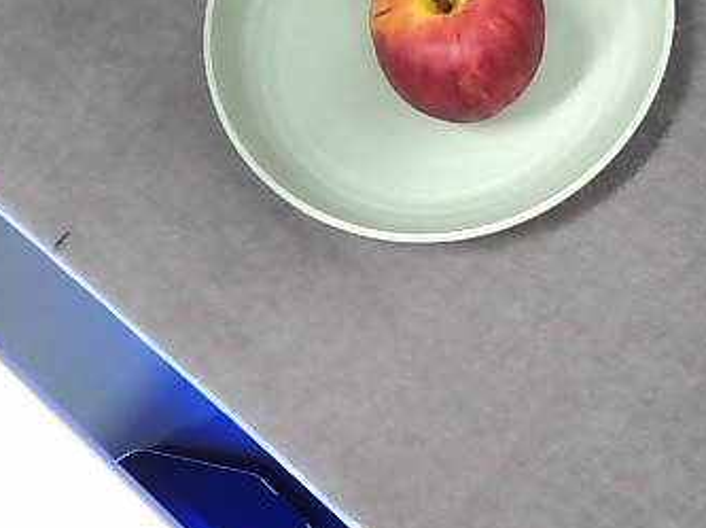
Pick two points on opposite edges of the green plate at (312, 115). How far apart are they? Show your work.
Physical size ≈ 19.9 cm
Edges: (206, 61), (666, 61)
Apparent size = 666 - 206 = 460 px
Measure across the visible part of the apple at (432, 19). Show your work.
Physical size ≈ 6.6 cm
Edges: (372, 19), (543, 19)
Apparent size = 543 - 372 = 171 px
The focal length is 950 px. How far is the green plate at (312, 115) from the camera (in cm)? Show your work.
Distance = focal length · physical size / apparent size = 950 · 19.9 / 460 = 41.1 cm
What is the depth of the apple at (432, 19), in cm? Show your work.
Distance = focal length · physical size / apparent size = 950 · 6.6 / 171 = 36.7 cm
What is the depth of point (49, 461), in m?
0.414
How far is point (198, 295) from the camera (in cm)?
42.4
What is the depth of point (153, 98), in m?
0.447
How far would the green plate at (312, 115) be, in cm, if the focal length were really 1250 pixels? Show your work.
Distance = focal length · physical size / apparent size = 1250 · 19.9 / 460 = 54.1 cm
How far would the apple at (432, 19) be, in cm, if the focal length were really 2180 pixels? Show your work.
Distance = focal length · physical size / apparent size = 2180 · 6.6 / 171 = 84.1 cm
